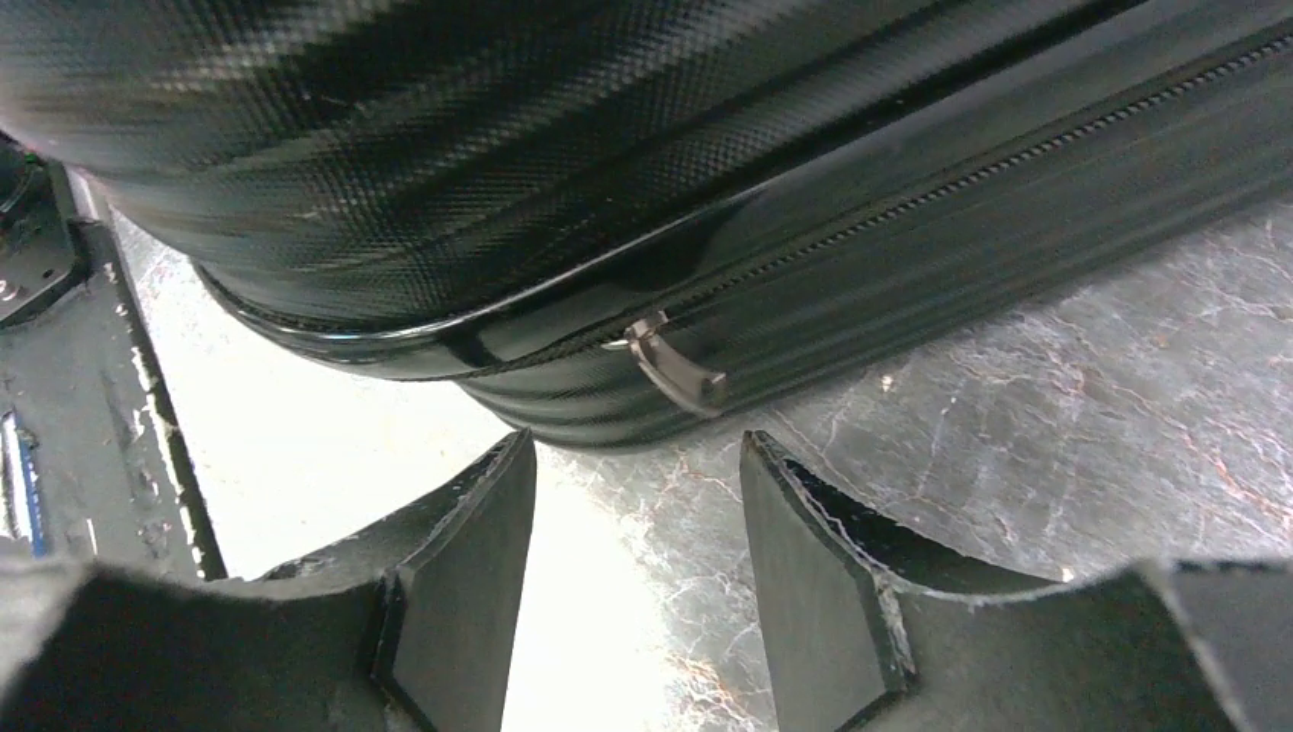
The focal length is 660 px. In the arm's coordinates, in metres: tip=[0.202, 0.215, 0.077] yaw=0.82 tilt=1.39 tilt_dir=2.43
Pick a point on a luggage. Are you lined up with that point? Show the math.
Luggage: pixel (621, 212)
Spot straight below the gripper: (687, 523)
Error right in the image ≈ 0.013 m (measured in the arm's xy plane; from this camera angle, the point appears left of the landing spot)
Error up in the image ≈ 0.011 m
Image right, in the arm's axes = (cos(yaw), sin(yaw)) = (cos(0.82), sin(0.82)) = (0.682, 0.731)
Image up, in the arm's axes = (-sin(yaw), cos(yaw)) = (-0.731, 0.682)
Move = error right · image right + error up · image up = 0.013 · (0.682, 0.731) + 0.011 · (-0.731, 0.682) = (0.001, 0.017) m
Target = tip + move = (0.202, 0.215) + (0.001, 0.017) = (0.203, 0.232) m
Distance to move = √(0.001² + 0.017²) = 0.017 m
Lined up (within 0.02 m)? 0.017 < 0.02, so yes
